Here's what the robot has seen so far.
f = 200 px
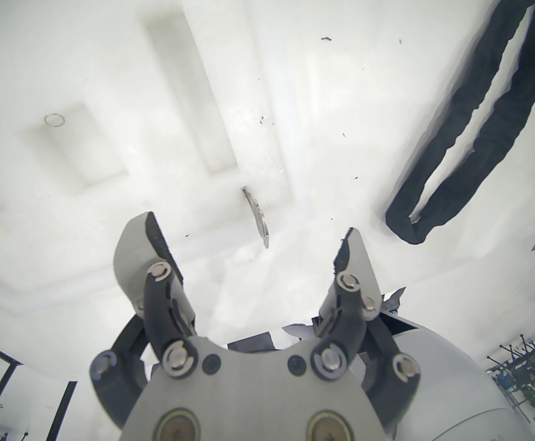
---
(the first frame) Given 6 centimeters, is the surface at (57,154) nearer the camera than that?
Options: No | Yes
No
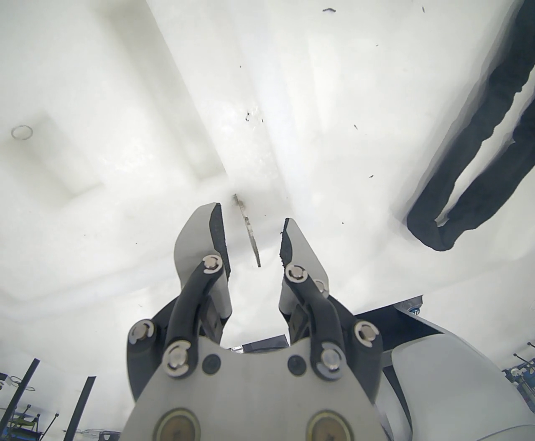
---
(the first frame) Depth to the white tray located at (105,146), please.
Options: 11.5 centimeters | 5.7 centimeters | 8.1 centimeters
11.5 centimeters
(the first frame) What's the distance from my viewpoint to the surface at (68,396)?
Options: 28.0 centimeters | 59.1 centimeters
59.1 centimeters
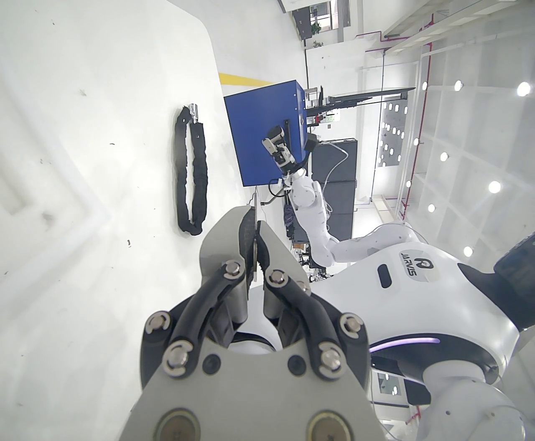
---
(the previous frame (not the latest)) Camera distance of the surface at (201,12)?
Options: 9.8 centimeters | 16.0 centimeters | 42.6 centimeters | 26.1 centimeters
9.8 centimeters
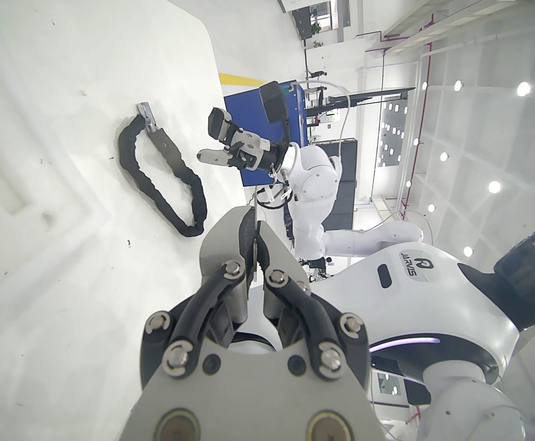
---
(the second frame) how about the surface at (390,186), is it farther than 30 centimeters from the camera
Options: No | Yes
No
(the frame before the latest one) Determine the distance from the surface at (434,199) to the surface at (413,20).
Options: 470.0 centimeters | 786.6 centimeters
470.0 centimeters
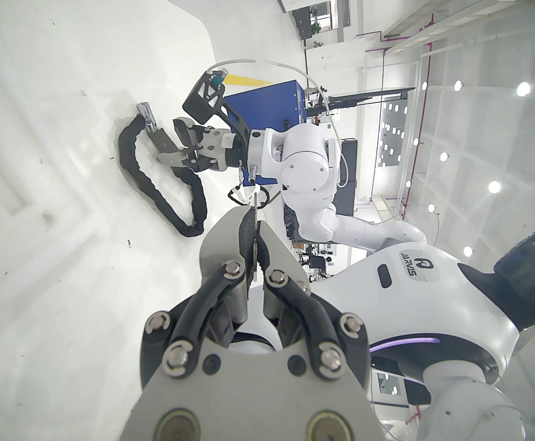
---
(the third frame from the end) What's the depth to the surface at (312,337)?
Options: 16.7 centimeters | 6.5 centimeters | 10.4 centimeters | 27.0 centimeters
6.5 centimeters
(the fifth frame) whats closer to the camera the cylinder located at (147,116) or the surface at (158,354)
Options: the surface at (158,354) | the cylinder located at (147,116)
the surface at (158,354)
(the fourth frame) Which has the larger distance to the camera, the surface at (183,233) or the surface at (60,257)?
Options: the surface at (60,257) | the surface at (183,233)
the surface at (183,233)
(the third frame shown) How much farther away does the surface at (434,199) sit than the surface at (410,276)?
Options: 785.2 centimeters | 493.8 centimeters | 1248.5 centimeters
493.8 centimeters
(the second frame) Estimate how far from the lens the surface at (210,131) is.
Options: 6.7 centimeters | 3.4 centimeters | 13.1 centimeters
13.1 centimeters
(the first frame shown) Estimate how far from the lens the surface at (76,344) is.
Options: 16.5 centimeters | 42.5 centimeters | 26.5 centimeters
26.5 centimeters
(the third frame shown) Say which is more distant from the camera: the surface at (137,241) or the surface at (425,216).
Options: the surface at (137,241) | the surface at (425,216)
the surface at (425,216)
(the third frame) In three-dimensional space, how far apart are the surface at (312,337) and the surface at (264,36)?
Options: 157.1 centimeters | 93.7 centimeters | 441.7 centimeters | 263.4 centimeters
441.7 centimeters
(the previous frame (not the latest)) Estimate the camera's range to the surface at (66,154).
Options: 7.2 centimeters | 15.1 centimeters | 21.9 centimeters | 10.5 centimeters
21.9 centimeters
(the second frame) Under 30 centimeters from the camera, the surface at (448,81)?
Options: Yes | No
Yes
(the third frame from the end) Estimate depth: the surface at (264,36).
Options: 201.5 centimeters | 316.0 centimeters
316.0 centimeters
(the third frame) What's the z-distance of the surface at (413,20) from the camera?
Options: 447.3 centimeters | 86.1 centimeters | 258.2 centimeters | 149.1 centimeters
447.3 centimeters
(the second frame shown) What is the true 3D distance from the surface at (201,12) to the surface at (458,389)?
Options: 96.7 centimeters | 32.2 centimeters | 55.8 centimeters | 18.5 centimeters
55.8 centimeters
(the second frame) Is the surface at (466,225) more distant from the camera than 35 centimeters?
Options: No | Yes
No
